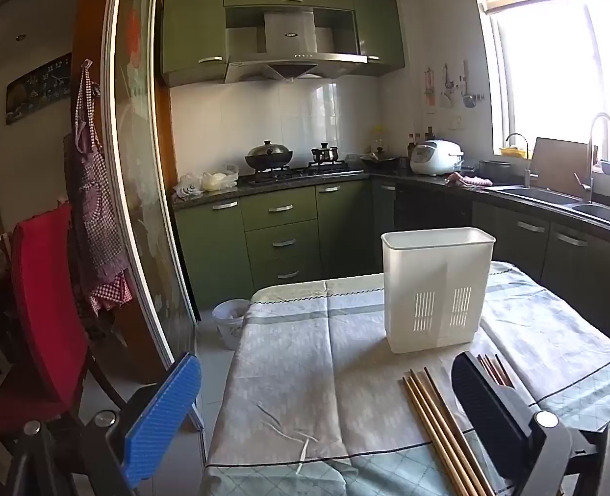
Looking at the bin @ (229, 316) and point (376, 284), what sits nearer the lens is point (376, 284).
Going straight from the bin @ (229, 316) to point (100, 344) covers 1.0m.
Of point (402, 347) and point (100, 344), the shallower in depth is point (402, 347).
